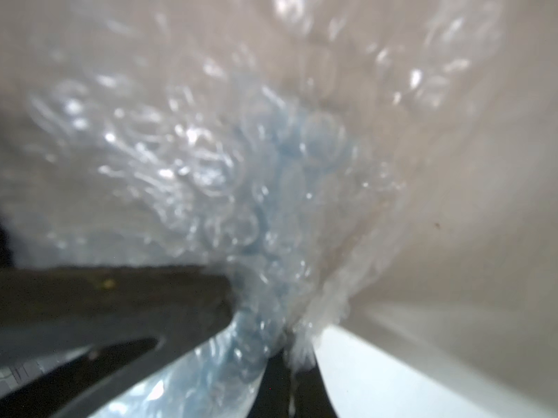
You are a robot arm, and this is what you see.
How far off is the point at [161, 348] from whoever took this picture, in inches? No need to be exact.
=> About 3 inches
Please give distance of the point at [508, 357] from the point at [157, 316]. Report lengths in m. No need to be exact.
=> About 0.10 metres
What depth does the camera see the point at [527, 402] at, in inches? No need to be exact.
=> About 3 inches
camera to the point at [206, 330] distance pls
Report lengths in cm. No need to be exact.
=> About 9 centimetres
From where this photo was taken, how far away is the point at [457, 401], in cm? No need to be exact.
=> About 8 centimetres
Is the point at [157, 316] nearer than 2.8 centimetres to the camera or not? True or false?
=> False
